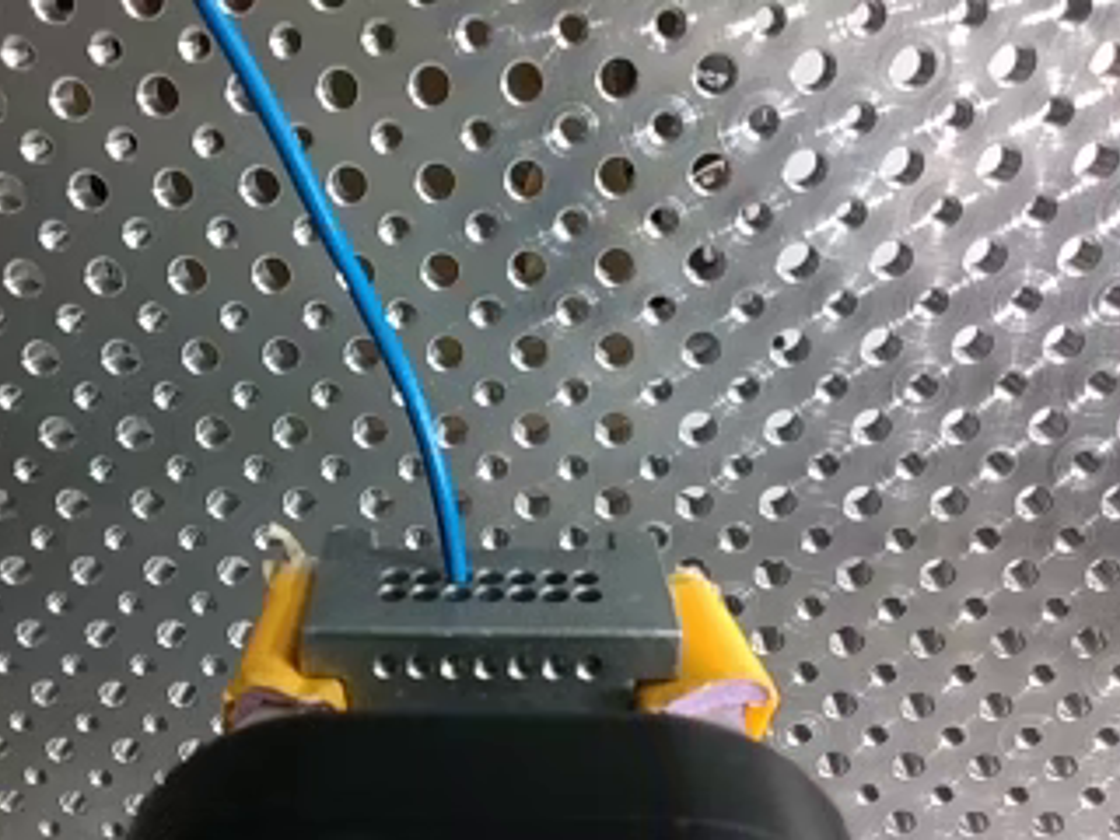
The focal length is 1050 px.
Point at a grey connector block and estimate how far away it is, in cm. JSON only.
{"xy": [540, 638], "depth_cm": 12.4}
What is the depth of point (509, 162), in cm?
23.2
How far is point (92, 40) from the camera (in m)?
0.23
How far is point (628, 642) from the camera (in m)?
0.12
